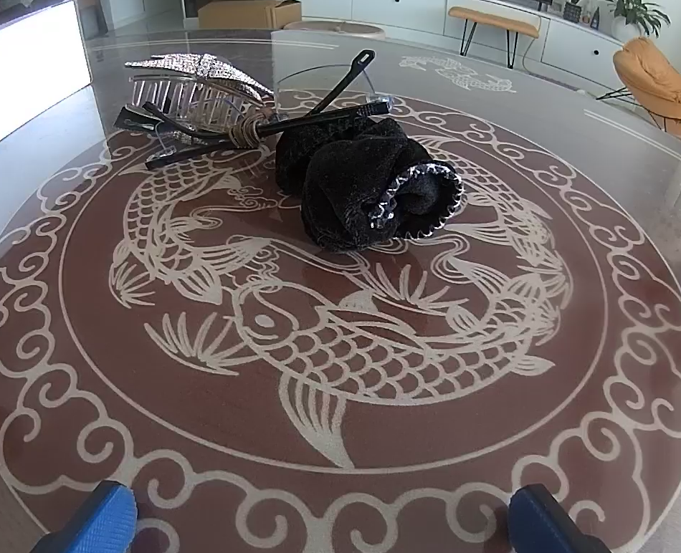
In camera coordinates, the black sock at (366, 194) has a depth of 14 cm.
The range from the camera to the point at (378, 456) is 12 cm.
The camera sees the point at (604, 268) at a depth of 19 cm.
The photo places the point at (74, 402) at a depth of 12 cm.
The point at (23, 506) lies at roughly 9 cm from the camera.
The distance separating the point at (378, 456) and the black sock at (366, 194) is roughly 8 cm.
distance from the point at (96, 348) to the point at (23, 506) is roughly 6 cm
